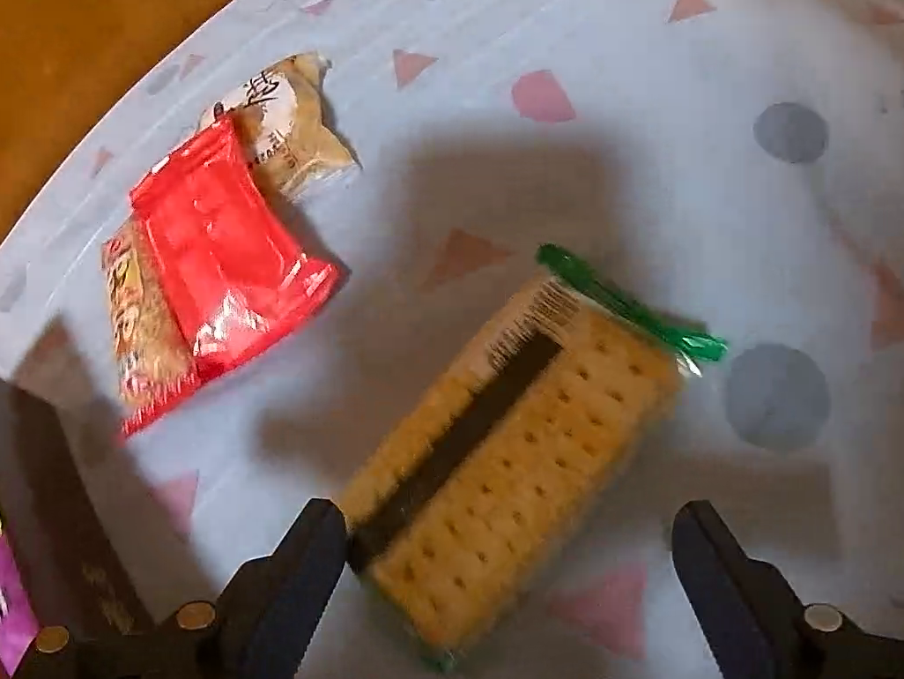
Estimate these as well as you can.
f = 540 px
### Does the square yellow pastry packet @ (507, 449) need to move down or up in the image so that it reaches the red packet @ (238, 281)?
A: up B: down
A

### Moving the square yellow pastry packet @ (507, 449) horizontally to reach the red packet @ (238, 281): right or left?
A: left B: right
A

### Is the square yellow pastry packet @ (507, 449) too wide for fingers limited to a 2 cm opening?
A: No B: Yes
B

